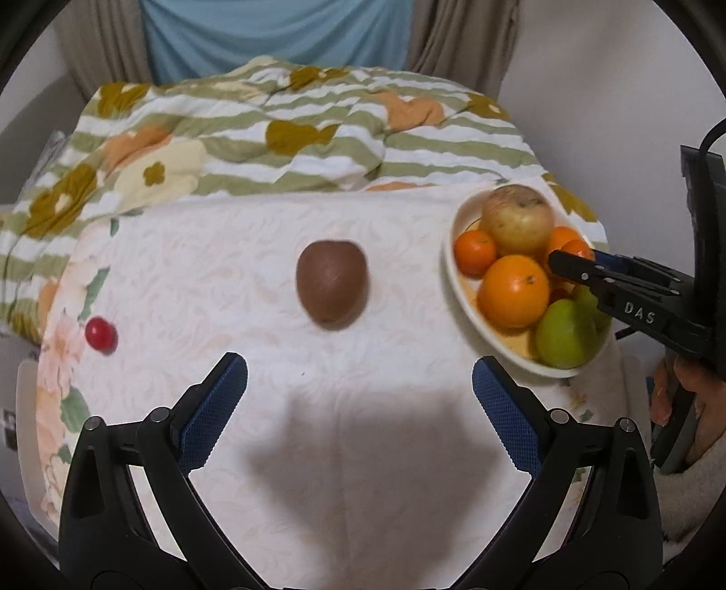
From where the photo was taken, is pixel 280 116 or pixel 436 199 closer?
pixel 436 199

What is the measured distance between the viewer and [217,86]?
0.67 m

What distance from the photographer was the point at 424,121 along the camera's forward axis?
70.1cm

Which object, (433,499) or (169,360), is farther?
(169,360)

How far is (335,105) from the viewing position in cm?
69.7

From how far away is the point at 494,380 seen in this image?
8.9 cm

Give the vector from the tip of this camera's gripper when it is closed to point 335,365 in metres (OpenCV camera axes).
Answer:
(-0.018, 0.028, 0.062)

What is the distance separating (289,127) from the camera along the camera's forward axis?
1.865 feet

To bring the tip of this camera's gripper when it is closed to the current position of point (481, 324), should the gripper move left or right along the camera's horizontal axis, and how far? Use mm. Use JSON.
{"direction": "right", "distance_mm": 83}

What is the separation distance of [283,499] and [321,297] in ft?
0.48

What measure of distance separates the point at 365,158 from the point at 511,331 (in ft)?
1.47

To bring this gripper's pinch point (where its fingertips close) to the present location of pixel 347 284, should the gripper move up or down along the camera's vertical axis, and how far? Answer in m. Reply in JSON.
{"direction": "up", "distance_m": 0.030}

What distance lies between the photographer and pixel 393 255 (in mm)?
243

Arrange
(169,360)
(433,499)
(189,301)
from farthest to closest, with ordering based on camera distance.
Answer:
(189,301)
(169,360)
(433,499)

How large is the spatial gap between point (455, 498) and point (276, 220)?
0.922 ft

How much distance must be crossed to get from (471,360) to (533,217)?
0.13 meters

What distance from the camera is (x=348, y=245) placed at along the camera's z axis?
20.0cm

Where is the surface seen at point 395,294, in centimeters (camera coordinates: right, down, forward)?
(2.7, 1.4, 22.4)

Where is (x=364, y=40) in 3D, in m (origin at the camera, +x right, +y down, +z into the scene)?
(0.014, -1.131, 0.981)

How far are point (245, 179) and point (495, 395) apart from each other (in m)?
0.59

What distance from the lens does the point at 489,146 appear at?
2.159 ft

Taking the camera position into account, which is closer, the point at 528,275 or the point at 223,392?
the point at 223,392

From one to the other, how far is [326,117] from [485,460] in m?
0.78

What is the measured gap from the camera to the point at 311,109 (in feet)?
2.29

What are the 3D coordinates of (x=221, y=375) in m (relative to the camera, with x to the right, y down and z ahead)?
(-0.050, 0.035, 0.087)

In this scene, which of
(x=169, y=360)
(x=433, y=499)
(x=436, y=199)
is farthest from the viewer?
(x=436, y=199)

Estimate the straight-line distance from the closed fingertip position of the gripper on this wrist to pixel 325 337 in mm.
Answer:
77
